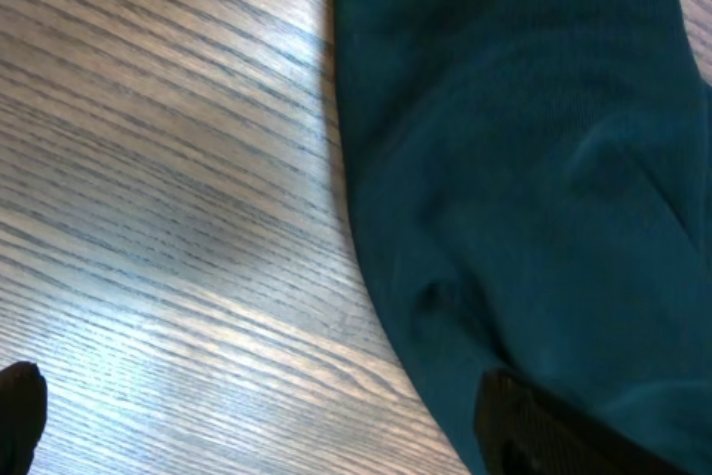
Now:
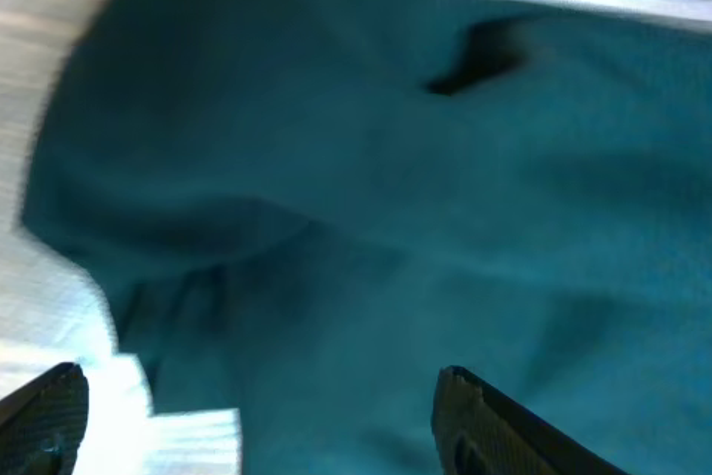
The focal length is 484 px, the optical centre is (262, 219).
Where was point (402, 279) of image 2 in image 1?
out of view
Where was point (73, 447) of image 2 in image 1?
on the gripper
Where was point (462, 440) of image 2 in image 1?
on the gripper
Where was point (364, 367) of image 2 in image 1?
out of view
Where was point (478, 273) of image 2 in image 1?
out of view
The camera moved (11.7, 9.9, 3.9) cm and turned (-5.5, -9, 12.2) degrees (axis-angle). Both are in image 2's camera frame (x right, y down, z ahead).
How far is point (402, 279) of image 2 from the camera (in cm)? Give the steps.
Match in image 1: out of view, so can't triangulate
Depth by eye ~ 18.9 cm
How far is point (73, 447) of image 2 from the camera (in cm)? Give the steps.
Match in image 1: it moves with the camera, so can't triangulate
Depth by eye ~ 9.1 cm
